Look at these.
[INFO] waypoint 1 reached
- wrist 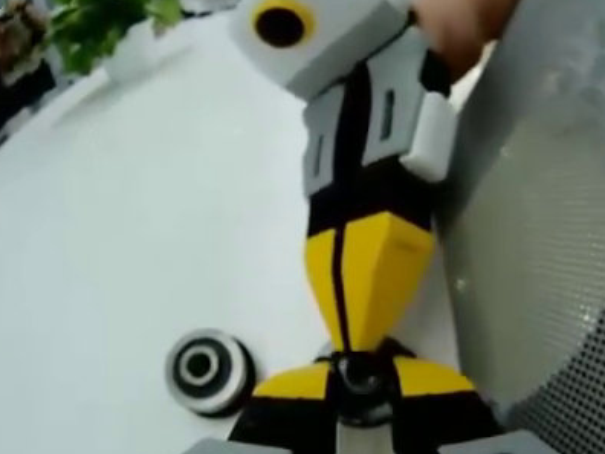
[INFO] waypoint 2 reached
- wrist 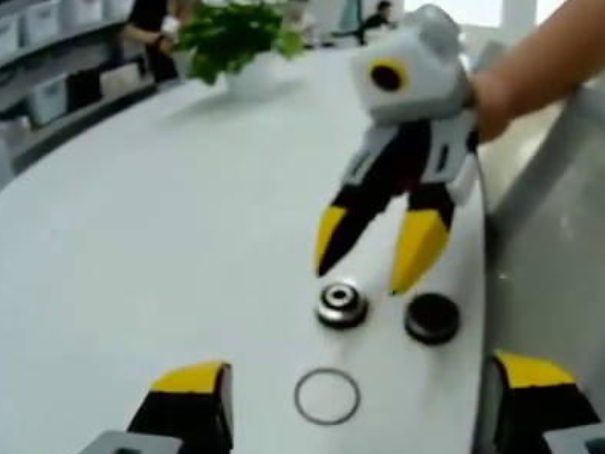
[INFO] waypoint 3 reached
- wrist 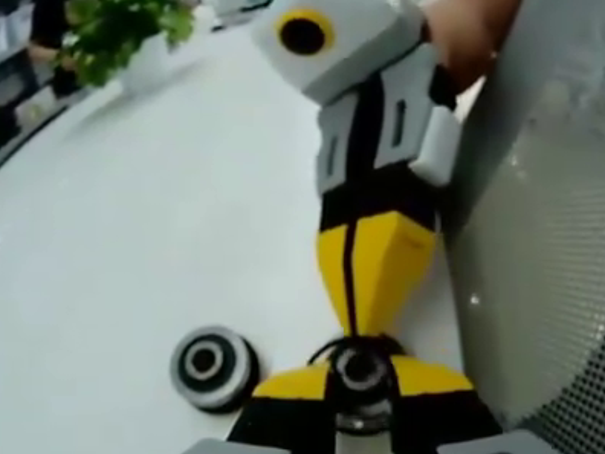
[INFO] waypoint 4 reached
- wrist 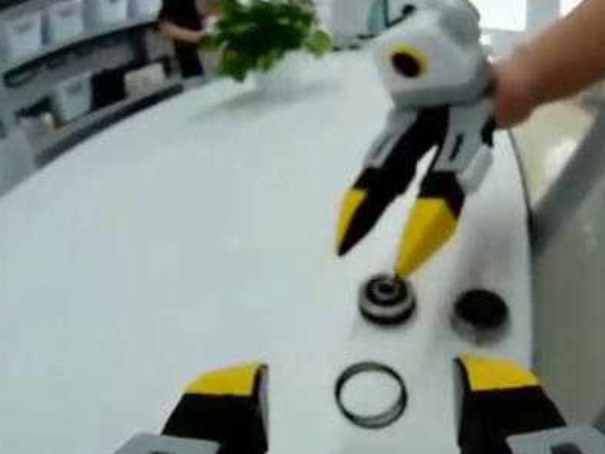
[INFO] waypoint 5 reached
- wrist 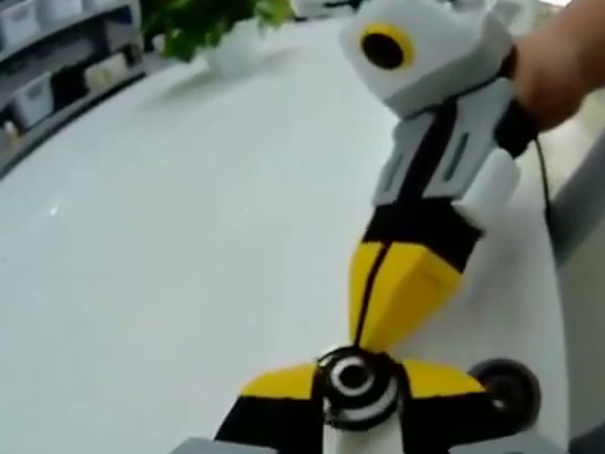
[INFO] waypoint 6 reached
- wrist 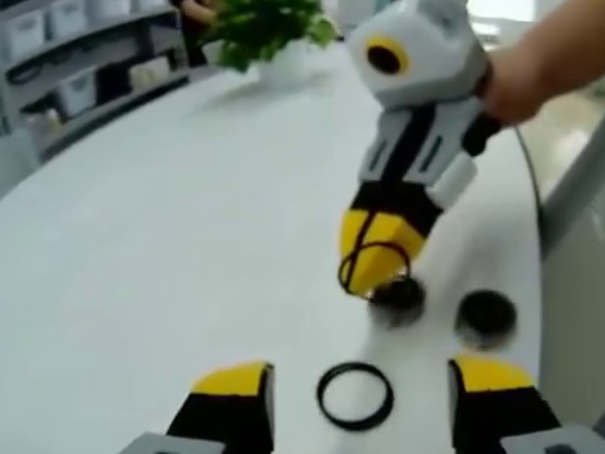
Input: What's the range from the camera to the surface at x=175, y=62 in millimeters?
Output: 2342 millimeters
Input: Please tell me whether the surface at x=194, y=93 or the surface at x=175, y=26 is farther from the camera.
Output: the surface at x=175, y=26
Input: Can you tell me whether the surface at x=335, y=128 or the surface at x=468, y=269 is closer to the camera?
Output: the surface at x=468, y=269
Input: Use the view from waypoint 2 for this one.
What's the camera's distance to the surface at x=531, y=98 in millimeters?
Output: 233 millimeters
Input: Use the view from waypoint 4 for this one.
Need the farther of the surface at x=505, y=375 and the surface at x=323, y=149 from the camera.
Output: the surface at x=323, y=149
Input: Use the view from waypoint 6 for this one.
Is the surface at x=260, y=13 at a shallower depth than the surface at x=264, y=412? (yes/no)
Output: no
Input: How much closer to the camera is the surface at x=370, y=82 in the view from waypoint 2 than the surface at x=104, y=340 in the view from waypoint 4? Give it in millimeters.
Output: 44 millimeters
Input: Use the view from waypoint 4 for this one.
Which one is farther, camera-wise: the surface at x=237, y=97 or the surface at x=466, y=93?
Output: the surface at x=237, y=97
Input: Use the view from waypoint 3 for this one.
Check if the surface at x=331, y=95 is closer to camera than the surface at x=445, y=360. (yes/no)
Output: no
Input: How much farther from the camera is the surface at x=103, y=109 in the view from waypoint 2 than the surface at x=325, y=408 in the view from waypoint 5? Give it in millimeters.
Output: 1961 millimeters
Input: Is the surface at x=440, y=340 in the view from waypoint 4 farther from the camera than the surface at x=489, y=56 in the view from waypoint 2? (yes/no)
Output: no
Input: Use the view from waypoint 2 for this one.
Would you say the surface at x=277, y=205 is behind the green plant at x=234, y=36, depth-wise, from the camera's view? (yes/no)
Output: no
